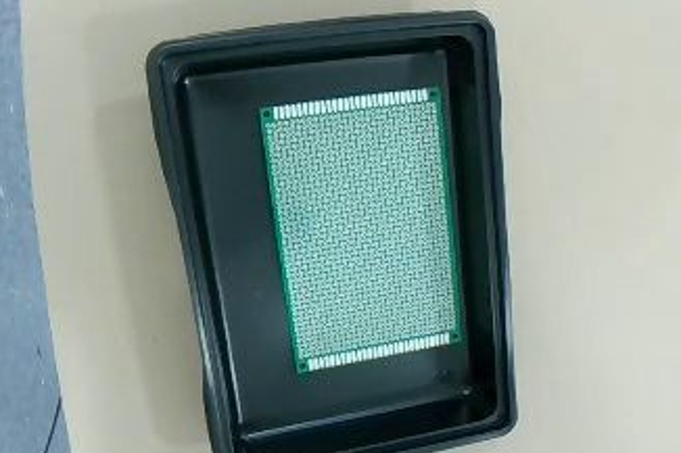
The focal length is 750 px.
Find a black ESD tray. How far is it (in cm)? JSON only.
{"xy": [287, 424], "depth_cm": 34.5}
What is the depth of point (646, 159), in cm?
35.8
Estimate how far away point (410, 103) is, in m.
0.319
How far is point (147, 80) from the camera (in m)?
0.264
